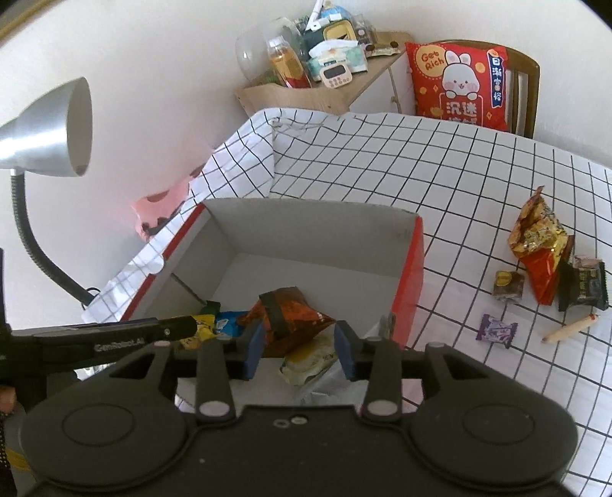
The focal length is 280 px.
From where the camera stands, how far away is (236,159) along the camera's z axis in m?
0.565

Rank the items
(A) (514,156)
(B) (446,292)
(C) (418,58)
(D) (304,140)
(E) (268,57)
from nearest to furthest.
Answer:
(B) (446,292), (A) (514,156), (D) (304,140), (E) (268,57), (C) (418,58)

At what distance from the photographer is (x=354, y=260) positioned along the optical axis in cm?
32.0

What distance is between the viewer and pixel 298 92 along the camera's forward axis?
1.921 feet

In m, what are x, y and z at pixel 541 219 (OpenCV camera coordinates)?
(0.238, -0.042, 0.207)

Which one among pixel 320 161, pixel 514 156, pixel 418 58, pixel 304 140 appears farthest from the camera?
pixel 418 58

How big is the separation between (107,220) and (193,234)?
0.391 m

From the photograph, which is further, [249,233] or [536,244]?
[249,233]

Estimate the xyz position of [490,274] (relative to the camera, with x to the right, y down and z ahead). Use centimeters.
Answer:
(21.1, 1.5, 26.9)

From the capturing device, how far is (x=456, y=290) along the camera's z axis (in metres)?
0.277

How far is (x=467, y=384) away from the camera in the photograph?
6.0 cm

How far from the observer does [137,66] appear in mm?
469

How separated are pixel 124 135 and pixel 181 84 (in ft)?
0.641

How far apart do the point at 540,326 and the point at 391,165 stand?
1.067 ft

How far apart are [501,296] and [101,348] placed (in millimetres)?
332

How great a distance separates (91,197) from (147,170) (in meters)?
0.157

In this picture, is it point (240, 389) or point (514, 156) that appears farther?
point (514, 156)

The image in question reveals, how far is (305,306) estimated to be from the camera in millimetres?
275

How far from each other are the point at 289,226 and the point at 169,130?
0.515m

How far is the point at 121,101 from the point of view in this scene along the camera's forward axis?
0.483 meters

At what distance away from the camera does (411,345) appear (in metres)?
0.264

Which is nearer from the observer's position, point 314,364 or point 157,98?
point 314,364

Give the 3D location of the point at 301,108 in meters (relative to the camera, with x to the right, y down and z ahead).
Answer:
(-0.002, -0.368, 0.612)
